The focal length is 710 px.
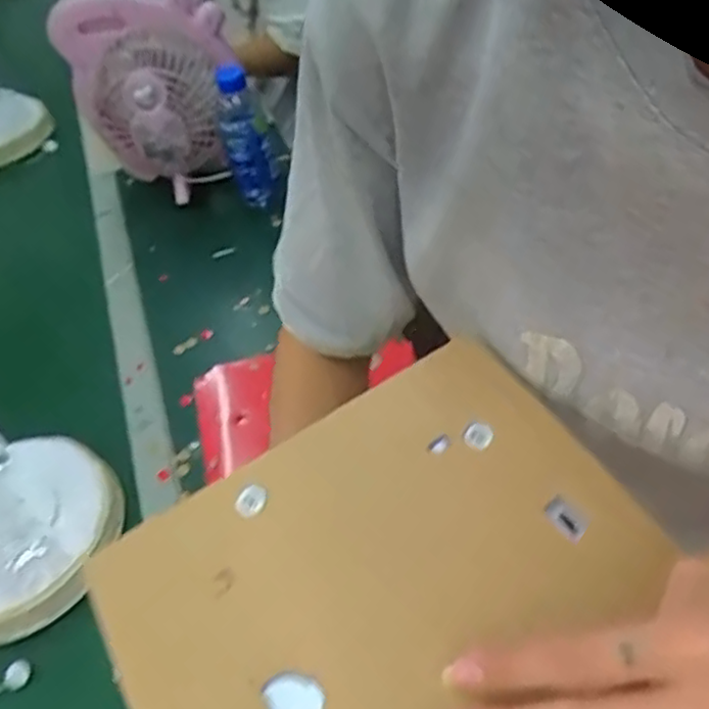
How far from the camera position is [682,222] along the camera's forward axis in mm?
248

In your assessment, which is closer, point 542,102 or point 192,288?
point 542,102

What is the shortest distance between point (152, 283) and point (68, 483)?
0.341 metres

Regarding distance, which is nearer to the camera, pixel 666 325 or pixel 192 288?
pixel 666 325

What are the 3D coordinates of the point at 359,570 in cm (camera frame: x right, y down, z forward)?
(0.2, 9.4, 31.1)

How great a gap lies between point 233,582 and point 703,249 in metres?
0.234

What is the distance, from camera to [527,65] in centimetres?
25.4

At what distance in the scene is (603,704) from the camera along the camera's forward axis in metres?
0.236

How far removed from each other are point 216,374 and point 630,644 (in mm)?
657

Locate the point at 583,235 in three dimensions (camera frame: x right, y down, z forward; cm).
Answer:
(9.1, -4.7, 28.2)

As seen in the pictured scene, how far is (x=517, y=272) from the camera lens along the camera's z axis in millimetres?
311

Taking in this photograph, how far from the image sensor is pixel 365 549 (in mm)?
319

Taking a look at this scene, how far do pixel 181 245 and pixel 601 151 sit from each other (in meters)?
0.858

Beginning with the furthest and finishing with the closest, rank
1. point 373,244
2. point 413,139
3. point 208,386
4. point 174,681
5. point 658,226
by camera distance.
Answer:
point 208,386 > point 373,244 > point 413,139 > point 174,681 > point 658,226

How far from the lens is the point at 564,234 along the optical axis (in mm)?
286

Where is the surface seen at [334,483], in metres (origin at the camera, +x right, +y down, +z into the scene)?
(-0.010, 0.062, 0.340)

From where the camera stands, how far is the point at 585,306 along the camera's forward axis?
305mm

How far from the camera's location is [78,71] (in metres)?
0.945

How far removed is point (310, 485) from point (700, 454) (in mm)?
180

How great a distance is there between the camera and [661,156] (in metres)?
0.234

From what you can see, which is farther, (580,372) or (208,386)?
(208,386)

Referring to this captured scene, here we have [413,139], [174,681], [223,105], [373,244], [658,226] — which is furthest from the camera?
[223,105]

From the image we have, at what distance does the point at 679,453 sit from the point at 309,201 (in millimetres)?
239
